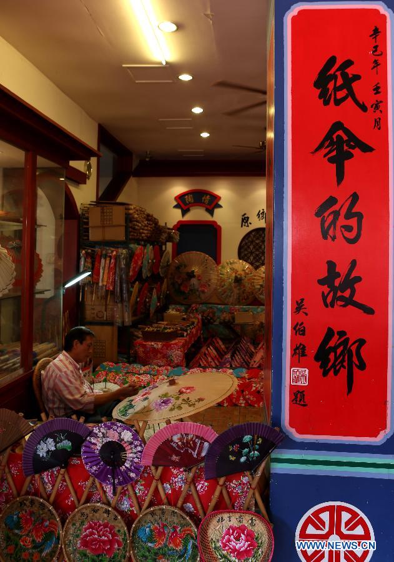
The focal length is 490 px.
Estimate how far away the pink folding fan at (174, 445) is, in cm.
216.6
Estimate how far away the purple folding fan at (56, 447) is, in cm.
222.5
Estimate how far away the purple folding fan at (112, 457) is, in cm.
220.3
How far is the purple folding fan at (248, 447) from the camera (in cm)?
212.3
